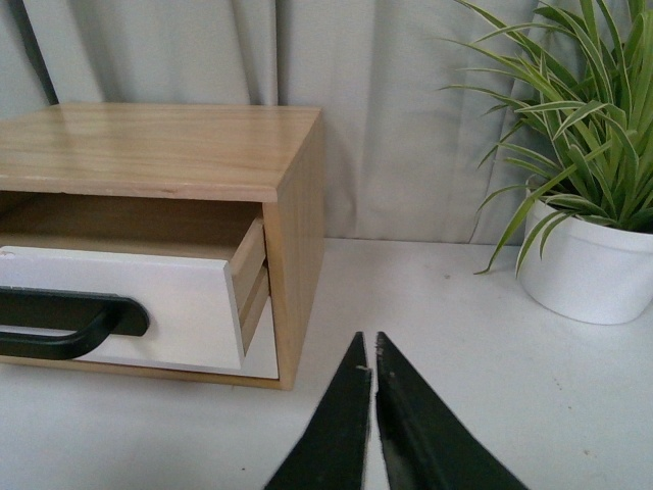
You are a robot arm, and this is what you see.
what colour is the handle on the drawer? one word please black
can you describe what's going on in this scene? a small wooden cabinet with a partly open drawer sits on a white surface, with a leafy potted plant over on the right. a pale curtain hangs behind them, and the dark fingers of a gripper reach in from the bottom of the view.
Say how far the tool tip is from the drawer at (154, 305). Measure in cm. 17.7 cm
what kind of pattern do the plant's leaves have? lengthwise stripes with pale edges
